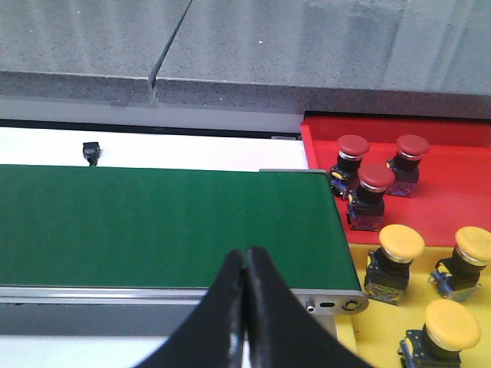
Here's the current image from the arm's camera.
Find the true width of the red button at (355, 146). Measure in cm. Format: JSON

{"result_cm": 3}

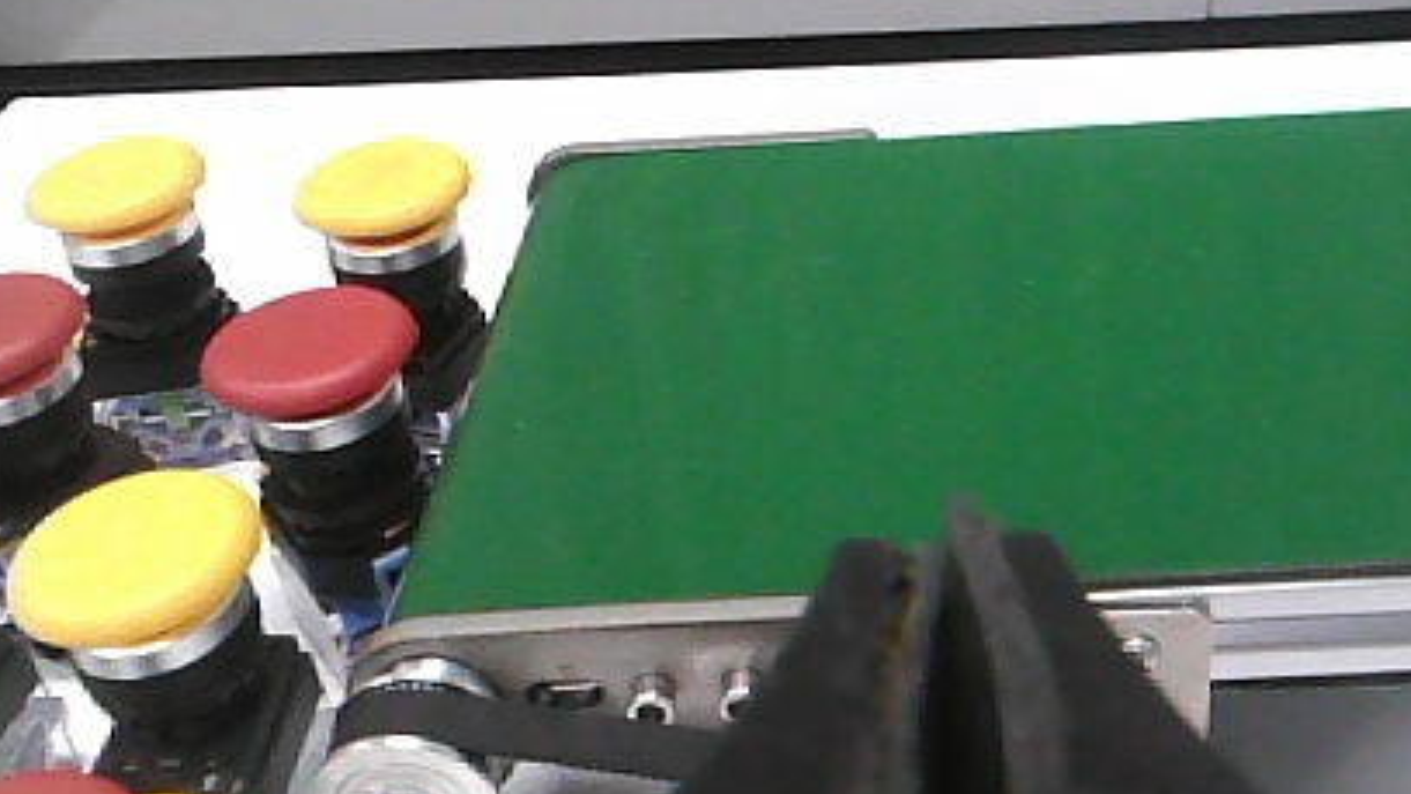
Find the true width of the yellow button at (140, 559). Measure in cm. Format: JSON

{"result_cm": 4}

